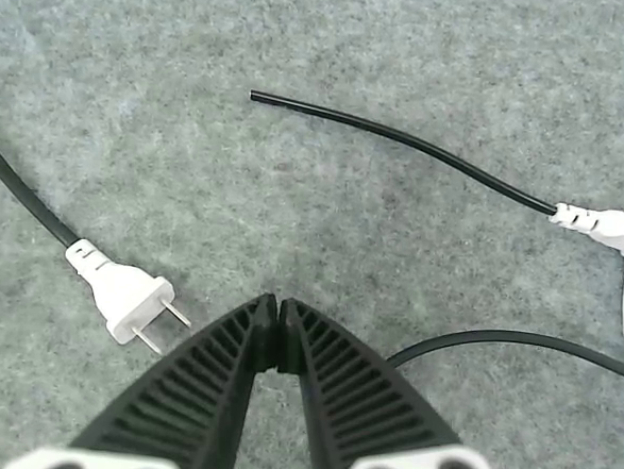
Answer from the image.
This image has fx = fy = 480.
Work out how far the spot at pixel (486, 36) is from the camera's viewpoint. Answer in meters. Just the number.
0.220
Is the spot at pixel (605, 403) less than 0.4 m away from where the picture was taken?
yes
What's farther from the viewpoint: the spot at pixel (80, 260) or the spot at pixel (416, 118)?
spot at pixel (416, 118)
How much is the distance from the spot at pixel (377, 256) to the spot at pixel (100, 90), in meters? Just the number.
0.129
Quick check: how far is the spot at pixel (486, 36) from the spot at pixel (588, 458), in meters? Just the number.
0.176
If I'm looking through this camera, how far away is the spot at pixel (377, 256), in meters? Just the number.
0.187
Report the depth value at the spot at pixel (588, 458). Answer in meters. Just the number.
0.175
